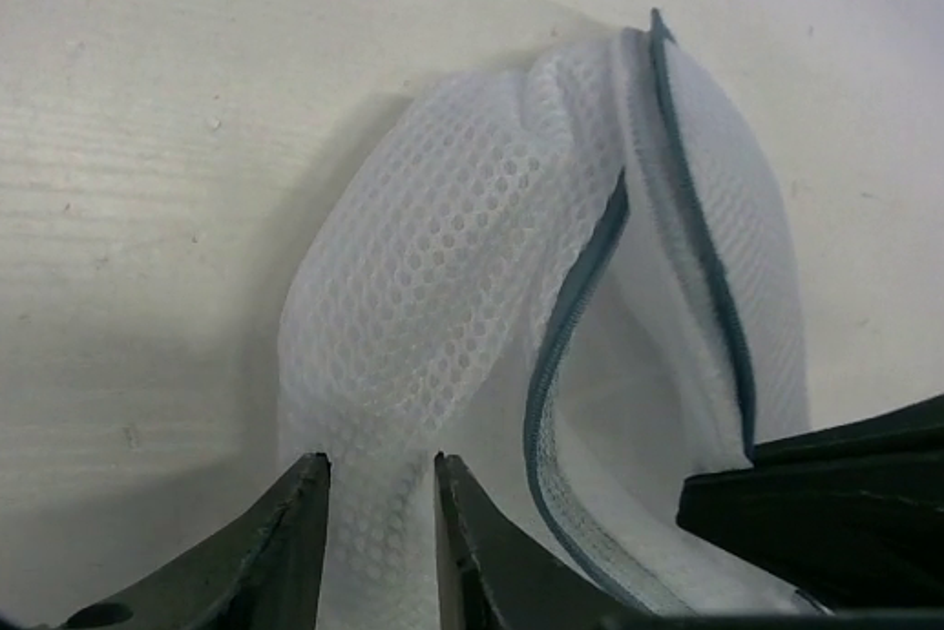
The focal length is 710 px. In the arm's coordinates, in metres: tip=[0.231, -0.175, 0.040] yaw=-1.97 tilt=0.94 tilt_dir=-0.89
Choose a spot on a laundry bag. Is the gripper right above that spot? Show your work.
Laundry bag: pixel (437, 271)
Going straight down, the gripper lands at: (368, 460)
Error right in the picture: about 0.014 m
Error up in the picture: about 0.042 m
Picture right, in the arm's axes = (cos(yaw), sin(yaw)) = (cos(-1.97), sin(-1.97)) = (-0.389, -0.921)
Picture up, in the arm's axes = (-sin(yaw), cos(yaw)) = (0.921, -0.389)
Move = error right * picture right + error up * picture up = 0.014 * (-0.389, -0.921) + 0.042 * (0.921, -0.389) = (0.033, -0.029) m
Goal = tip + move = (0.231, -0.175) + (0.033, -0.029) = (0.264, -0.204) m
Length of the move = sqrt(0.033^2 + (-0.029)^2) = 0.044 m
Lined up (within 0.02 m)? 0.044 >= 0.02, so no
